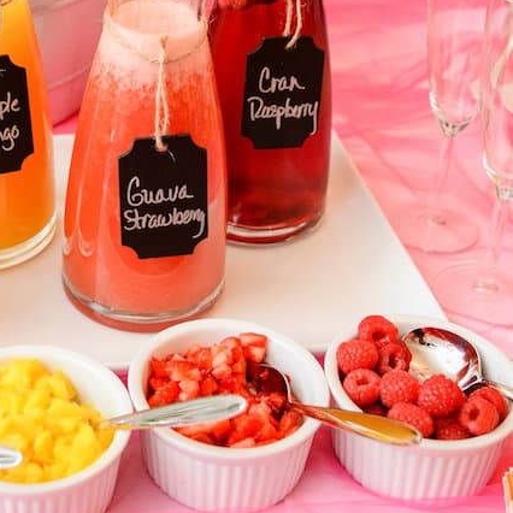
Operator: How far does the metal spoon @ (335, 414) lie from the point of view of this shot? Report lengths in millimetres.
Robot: 867 millimetres.
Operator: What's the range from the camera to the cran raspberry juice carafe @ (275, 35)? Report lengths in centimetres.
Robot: 100.9 centimetres.
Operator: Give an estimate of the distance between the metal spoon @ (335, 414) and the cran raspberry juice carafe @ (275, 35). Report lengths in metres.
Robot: 0.243 metres.
